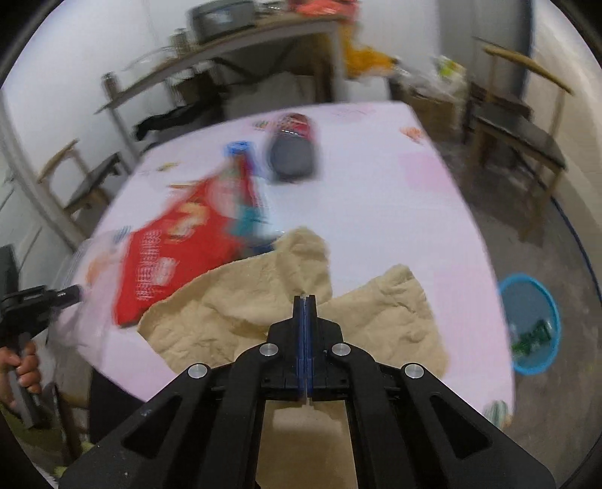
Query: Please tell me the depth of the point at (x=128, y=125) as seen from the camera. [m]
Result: About 1.139 m from the camera.
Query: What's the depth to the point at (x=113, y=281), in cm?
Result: Close to 22.1 cm.
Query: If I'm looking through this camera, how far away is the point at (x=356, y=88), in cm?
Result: Roughly 126.7 cm.
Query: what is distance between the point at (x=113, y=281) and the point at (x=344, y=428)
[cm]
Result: The distance is about 30.8 cm.
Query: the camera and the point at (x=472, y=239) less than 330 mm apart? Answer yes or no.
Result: yes
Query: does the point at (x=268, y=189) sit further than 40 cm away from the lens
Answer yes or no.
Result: no
